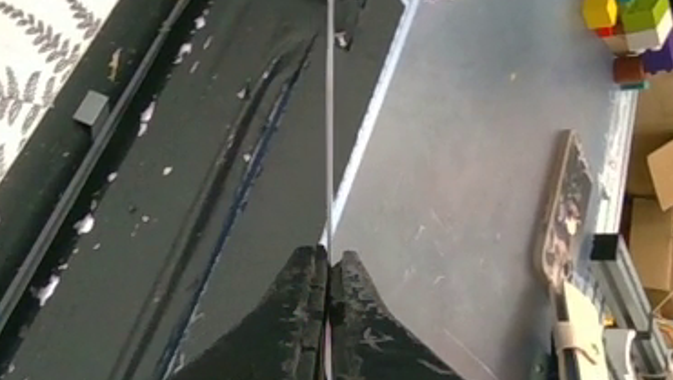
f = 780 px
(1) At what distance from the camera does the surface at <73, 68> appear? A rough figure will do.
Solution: 27 cm
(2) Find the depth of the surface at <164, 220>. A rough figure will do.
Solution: 30 cm
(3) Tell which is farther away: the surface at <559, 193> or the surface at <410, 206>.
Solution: The surface at <559, 193>
